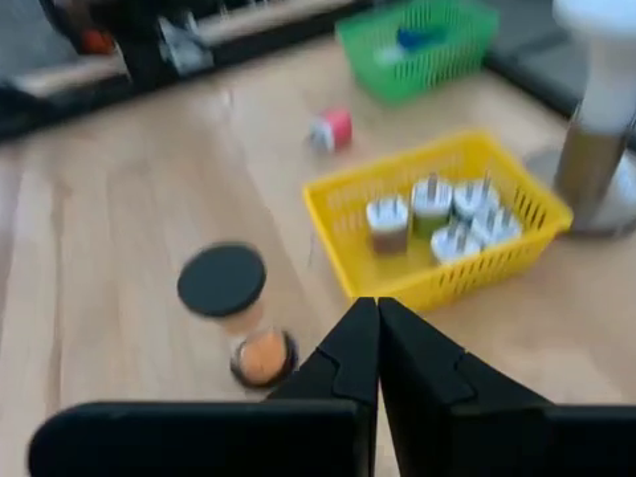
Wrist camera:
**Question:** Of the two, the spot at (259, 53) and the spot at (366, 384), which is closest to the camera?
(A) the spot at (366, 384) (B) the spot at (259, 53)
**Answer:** (A)

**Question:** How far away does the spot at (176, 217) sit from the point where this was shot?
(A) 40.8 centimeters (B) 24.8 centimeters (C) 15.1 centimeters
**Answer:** (A)

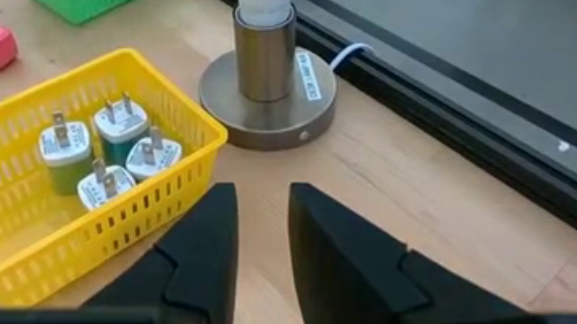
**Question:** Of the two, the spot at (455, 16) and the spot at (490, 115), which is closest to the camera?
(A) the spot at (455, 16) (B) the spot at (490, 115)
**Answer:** (B)

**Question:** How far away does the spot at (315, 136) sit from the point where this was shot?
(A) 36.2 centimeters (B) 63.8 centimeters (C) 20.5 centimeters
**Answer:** (A)

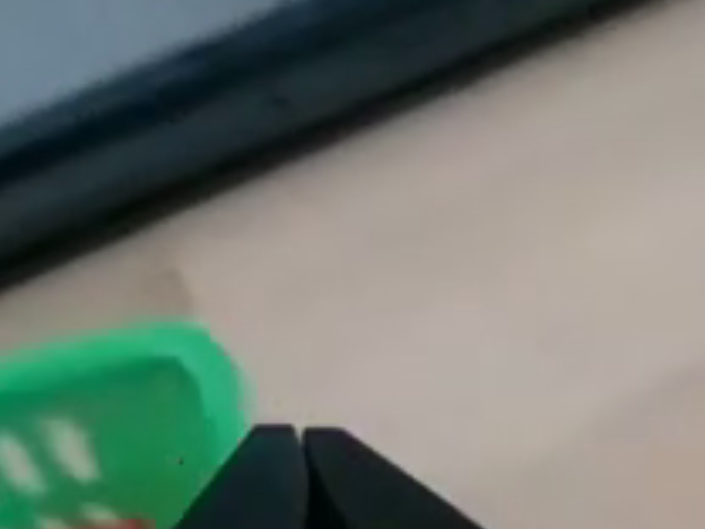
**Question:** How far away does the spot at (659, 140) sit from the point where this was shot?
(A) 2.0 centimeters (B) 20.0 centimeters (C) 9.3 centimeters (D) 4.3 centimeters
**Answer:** (B)

